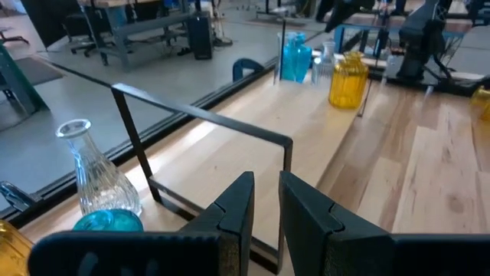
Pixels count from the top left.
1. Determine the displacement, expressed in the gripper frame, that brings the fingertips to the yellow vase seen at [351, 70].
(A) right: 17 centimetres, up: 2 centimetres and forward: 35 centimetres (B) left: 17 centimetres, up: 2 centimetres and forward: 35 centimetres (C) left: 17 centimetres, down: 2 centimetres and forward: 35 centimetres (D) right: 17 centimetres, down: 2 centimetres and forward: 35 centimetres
A
